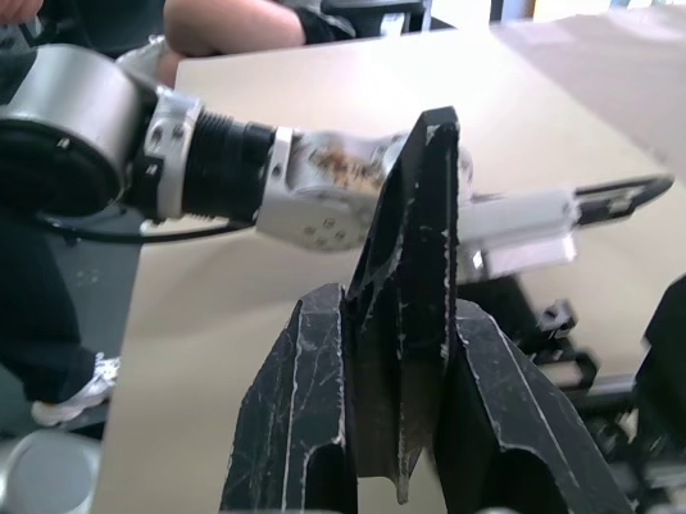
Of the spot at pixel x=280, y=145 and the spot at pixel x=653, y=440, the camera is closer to the spot at pixel x=653, y=440.
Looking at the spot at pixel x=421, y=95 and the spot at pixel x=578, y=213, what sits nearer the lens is the spot at pixel x=578, y=213.
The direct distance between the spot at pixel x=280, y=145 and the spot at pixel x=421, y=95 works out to 29.1 cm.
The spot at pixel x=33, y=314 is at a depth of 87.8 cm.
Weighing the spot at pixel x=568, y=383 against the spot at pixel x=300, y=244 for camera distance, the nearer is the spot at pixel x=568, y=383.
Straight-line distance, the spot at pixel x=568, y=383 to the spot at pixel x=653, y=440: 3.1 cm.
